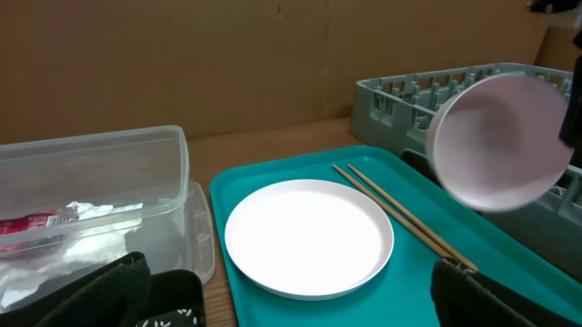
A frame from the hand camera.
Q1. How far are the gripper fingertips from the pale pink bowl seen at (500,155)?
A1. 11.8 inches

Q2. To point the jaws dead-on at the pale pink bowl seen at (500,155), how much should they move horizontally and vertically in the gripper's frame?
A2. 8.4 inches to the right and 2.0 inches down

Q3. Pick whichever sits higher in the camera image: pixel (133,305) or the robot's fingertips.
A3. The robot's fingertips

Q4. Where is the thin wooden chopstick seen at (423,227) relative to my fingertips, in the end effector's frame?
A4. 6.2 inches to the right, 6.0 inches down and 8.4 inches forward

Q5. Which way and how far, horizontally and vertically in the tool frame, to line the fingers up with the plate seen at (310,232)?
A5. 0.9 inches to the right and 6.1 inches down

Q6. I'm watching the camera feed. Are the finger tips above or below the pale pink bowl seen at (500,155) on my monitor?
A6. Below

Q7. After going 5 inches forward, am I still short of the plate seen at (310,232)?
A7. Yep

